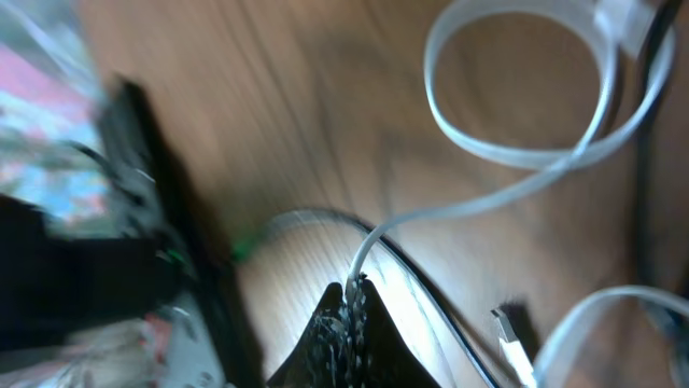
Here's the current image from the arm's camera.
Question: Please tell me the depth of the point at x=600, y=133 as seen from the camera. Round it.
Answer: Approx. 0.15 m

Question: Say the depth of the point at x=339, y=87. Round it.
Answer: Approx. 0.22 m

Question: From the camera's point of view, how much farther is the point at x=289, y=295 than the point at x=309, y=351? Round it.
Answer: Approx. 0.17 m

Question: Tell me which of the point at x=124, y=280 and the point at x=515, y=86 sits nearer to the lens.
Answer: The point at x=515, y=86

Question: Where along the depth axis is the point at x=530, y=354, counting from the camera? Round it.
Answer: Approx. 0.16 m

